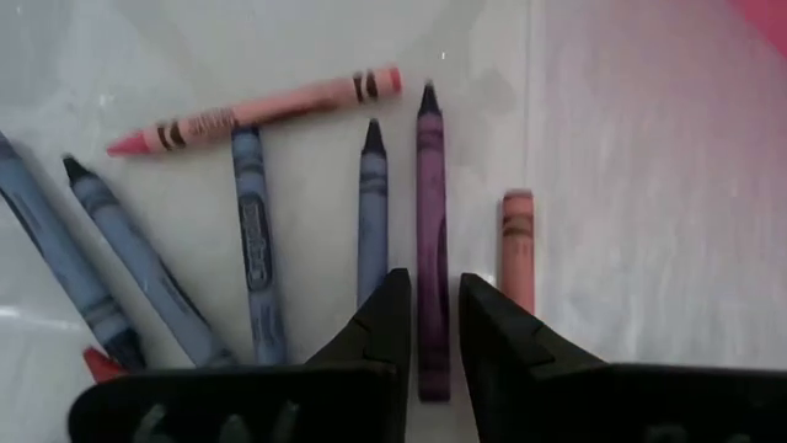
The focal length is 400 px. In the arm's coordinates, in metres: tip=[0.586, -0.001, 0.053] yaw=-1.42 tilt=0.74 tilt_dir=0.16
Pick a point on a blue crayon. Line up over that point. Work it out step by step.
Blue crayon: pixel (373, 211)
Going straight down, the gripper lands at: (433, 290)
Error right in the image ≈ -0.016 m
Error up in the image ≈ 0.021 m
Image right, in the arm's axes = (cos(yaw), sin(yaw)) = (cos(-1.42), sin(-1.42)) = (0.150, -0.989)
Image up, in the arm's axes = (-sin(yaw), cos(yaw)) = (0.989, 0.150)
Move = error right * image right + error up * image up = -0.016 * (0.150, -0.989) + 0.021 * (0.989, 0.150) = (0.018, 0.019) m
Target = tip + move = (0.586, -0.001) + (0.018, 0.019) = (0.604, 0.018) m
Length of the move = sqrt(0.018^2 + 0.019^2) = 0.026 m
Lined up before moving (within 0.02 m)? 0.026 >= 0.02, so no
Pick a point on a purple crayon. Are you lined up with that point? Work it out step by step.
Purple crayon: pixel (429, 185)
Going straight down, the gripper lands at: (433, 290)
Error right in the image ≈ -0.001 m
Error up in the image ≈ 0.027 m
Image right, in the arm's axes = (cos(yaw), sin(yaw)) = (cos(-1.42), sin(-1.42)) = (0.150, -0.989)
Image up, in the arm's axes = (-sin(yaw), cos(yaw)) = (0.989, 0.150)
Move = error right * image right + error up * image up = -0.001 * (0.150, -0.989) + 0.027 * (0.989, 0.150) = (0.027, 0.005) m
Target = tip + move = (0.586, -0.001) + (0.027, 0.005) = (0.613, 0.004) m
Length of the move = sqrt(0.027^2 + 0.005^2) = 0.027 m
Lined up (within 0.02 m)? 0.027 >= 0.02, so no
